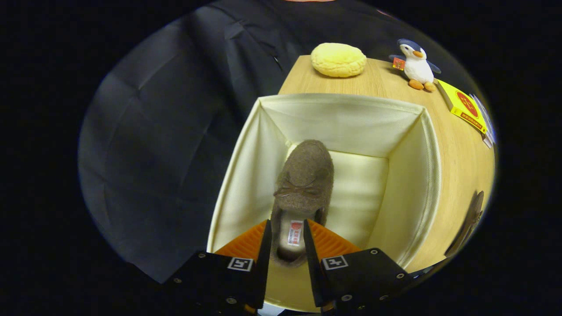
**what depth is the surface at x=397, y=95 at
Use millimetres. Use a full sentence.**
In camera coordinates, the surface at x=397, y=95 has a depth of 265 millimetres.

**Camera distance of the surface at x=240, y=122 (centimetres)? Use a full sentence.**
Seen from the camera, the surface at x=240, y=122 lies at a depth of 76.8 centimetres.

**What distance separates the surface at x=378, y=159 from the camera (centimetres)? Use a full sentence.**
Measured from the camera, the surface at x=378, y=159 is 23.9 centimetres away.

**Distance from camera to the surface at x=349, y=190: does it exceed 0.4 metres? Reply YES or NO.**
NO

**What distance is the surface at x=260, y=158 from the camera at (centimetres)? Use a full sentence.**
The camera sees the surface at x=260, y=158 at a depth of 20.0 centimetres.

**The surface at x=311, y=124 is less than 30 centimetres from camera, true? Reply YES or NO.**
YES

